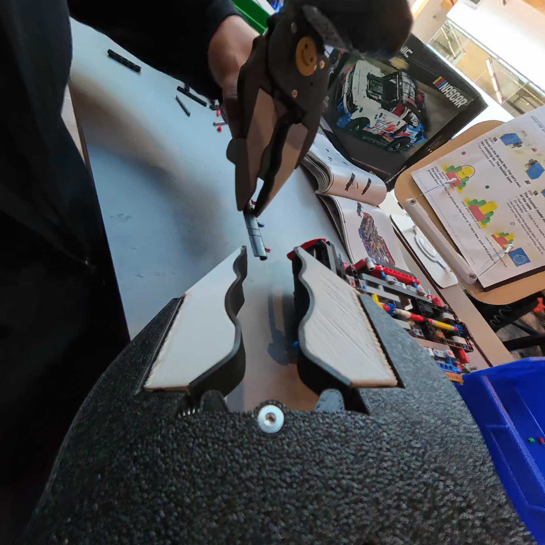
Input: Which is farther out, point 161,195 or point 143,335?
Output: point 161,195
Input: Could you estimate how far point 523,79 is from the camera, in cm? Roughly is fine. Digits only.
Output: 455
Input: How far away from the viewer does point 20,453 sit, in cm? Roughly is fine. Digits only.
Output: 15
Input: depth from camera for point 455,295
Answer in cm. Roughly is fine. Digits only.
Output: 56
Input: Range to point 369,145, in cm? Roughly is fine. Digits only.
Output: 64
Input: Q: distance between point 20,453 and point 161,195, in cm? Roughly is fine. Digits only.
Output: 22
